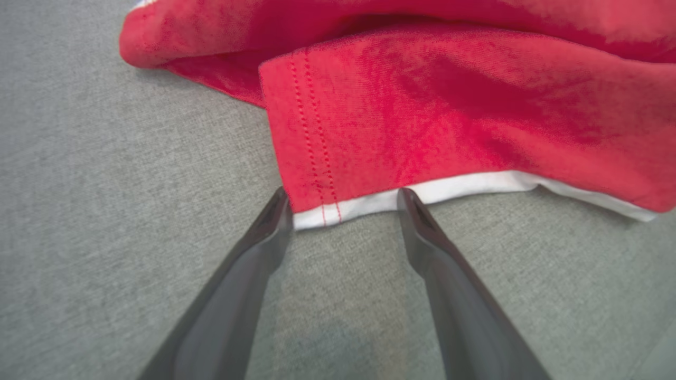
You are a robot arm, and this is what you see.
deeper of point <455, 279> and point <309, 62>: point <309, 62>
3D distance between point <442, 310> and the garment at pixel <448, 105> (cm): 8
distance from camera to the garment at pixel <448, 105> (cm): 11
